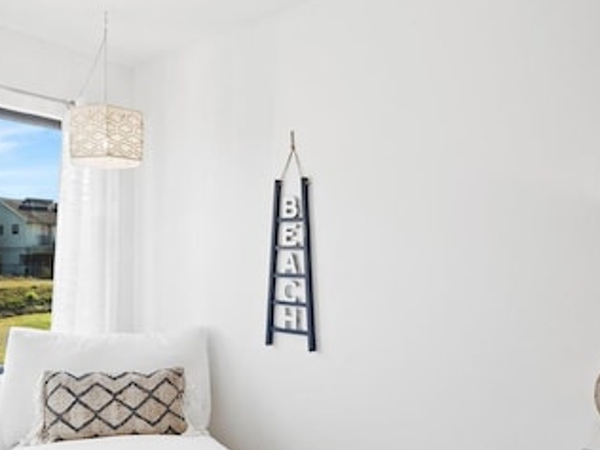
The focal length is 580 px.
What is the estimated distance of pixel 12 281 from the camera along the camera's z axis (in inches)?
115

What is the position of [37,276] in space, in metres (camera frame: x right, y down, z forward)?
(-1.46, 0.28, 3.05)

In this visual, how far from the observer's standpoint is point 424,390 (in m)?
2.36

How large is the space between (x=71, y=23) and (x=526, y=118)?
82.6 inches

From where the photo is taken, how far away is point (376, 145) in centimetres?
255

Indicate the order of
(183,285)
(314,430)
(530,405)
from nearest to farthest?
1. (530,405)
2. (314,430)
3. (183,285)

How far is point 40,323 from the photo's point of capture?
3062 mm

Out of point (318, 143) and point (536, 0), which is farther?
point (318, 143)

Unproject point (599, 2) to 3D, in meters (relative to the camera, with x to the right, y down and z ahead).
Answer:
(0.95, -0.71, 2.12)

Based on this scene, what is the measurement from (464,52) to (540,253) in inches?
31.6

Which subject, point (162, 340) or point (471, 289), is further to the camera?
point (162, 340)

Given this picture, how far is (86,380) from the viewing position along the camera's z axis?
7.71 ft

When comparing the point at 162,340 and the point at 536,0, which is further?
the point at 162,340

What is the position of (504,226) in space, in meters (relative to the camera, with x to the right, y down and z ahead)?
(0.72, 0.02, 2.24)

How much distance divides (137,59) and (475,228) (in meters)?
2.15

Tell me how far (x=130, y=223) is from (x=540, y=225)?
218cm

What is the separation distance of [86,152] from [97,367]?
37.3 inches

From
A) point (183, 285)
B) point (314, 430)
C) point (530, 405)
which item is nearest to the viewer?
point (530, 405)

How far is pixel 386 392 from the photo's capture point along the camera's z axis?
245 centimetres

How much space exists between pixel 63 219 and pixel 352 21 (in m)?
1.73

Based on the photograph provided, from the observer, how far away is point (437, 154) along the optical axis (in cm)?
239

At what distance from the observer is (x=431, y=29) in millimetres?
2442

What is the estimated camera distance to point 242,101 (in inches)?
117
